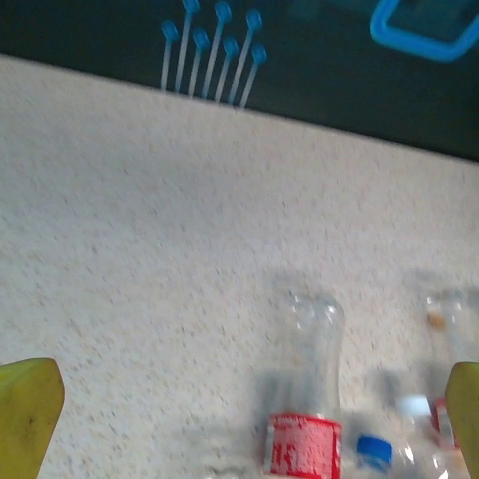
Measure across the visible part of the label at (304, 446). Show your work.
Real size ≈ 5.9 cm
Opposite edges: (266, 443), (340, 449)
Apparent size = sqrt((340 - 266)^2 + (449 - 443)^2) = 74 px
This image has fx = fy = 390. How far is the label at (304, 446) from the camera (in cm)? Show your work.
Distance from the camera = focal length * real size / apparent size = 390 * 5.9 / 74 = 31.1 cm
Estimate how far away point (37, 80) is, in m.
0.470
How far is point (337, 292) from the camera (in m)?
0.445
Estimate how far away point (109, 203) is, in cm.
41.8
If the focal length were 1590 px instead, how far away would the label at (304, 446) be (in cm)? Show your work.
Distance from the camera = focal length * real size / apparent size = 1590 * 5.9 / 74 = 126.8 cm
